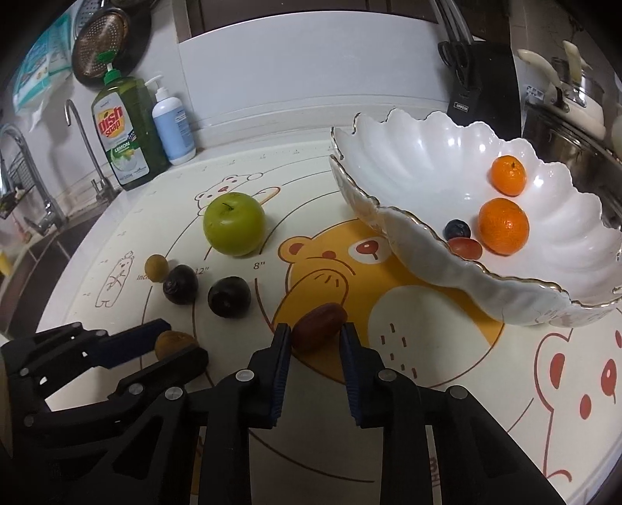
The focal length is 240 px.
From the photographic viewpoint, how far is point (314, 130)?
0.394 m

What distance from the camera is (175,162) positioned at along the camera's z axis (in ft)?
1.216

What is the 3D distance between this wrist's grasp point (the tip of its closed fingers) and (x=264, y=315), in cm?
3.7

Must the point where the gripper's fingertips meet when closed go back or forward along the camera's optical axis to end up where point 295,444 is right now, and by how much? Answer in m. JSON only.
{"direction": "back", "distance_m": 0.035}

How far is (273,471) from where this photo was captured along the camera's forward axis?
8.4 cm

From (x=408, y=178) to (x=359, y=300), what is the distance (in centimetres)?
15.4

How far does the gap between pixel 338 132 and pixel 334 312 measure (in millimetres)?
139

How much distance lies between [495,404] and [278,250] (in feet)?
0.604

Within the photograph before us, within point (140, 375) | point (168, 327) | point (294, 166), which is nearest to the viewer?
point (140, 375)

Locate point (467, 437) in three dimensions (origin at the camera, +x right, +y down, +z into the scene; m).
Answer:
(0.044, 0.049, 0.045)

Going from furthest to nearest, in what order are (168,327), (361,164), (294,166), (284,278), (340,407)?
(294,166), (361,164), (284,278), (168,327), (340,407)

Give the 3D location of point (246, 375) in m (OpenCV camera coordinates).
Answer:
(-0.024, 0.039, 0.078)

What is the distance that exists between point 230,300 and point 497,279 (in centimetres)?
13.5

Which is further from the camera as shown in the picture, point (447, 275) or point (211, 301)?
point (211, 301)

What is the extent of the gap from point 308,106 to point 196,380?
45.8 centimetres

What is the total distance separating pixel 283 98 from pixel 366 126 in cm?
26.7

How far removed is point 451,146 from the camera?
23.2 cm

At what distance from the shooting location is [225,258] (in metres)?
0.186

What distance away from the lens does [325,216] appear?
0.684 ft

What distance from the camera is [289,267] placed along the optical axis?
17.2cm

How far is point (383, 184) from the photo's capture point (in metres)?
0.205

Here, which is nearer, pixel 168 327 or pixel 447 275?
pixel 447 275

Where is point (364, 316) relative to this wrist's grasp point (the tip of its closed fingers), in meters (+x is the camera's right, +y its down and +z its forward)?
(0.029, -0.007, 0.011)

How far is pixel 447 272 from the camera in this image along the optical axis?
0.304 feet

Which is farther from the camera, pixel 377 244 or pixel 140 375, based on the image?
pixel 377 244

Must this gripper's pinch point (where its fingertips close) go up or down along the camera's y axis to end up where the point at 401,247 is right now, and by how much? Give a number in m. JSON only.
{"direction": "up", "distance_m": 0.046}

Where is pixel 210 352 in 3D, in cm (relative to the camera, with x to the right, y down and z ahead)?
(-6.4, 5.2, 13.1)
